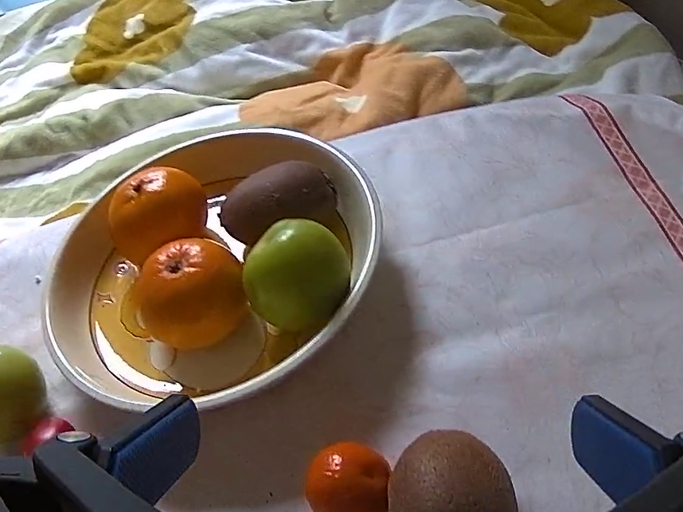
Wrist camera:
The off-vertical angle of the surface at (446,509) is 81 deg.
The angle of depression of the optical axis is 48 deg.
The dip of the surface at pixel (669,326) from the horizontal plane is 0 deg.
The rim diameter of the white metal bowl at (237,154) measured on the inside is 18.8 cm.
